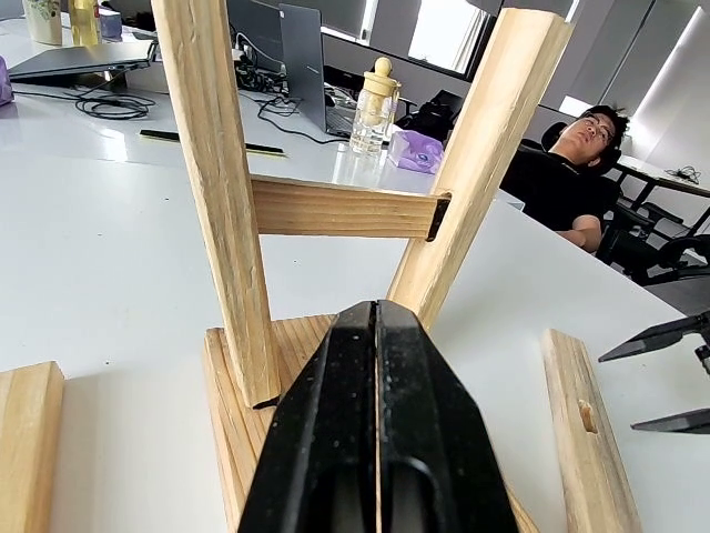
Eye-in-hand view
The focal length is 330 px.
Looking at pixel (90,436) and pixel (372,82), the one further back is pixel (372,82).
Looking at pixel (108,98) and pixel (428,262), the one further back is pixel (108,98).
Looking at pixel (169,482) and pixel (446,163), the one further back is pixel (446,163).
